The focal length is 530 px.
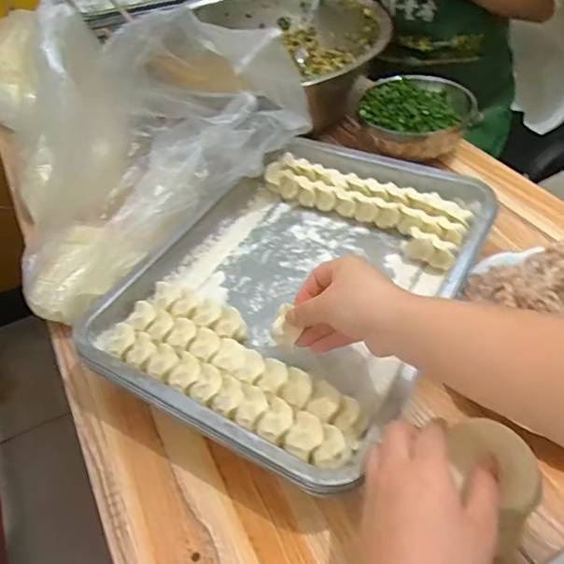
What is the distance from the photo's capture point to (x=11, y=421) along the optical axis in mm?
1453

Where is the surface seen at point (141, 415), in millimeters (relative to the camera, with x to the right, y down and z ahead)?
(-130, 124, 488)

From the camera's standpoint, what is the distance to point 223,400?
0.439 metres

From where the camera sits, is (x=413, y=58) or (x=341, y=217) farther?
(x=413, y=58)

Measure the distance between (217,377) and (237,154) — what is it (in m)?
0.271

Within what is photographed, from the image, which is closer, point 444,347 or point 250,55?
point 444,347

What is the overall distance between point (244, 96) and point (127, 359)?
33.5cm

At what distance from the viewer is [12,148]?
788mm

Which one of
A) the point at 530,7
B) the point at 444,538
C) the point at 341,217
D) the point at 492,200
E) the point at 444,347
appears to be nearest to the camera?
the point at 444,538

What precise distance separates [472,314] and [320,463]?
16.6cm

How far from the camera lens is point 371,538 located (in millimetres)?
305

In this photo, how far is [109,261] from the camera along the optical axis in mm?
554

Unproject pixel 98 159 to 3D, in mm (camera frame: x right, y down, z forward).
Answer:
(-242, -162, 696)

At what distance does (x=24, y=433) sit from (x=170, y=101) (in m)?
1.212

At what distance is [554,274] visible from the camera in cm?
43.2

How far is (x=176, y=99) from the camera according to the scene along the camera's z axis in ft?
2.107

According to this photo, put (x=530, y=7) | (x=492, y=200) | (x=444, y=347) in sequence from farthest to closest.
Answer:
(x=530, y=7), (x=492, y=200), (x=444, y=347)

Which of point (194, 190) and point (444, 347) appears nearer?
point (444, 347)

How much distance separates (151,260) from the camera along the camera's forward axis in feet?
1.800

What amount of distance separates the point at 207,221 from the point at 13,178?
0.353 meters

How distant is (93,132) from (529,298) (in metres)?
0.560

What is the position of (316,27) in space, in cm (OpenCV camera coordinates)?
(5.7, -42.6, 88.3)

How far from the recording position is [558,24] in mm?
1053
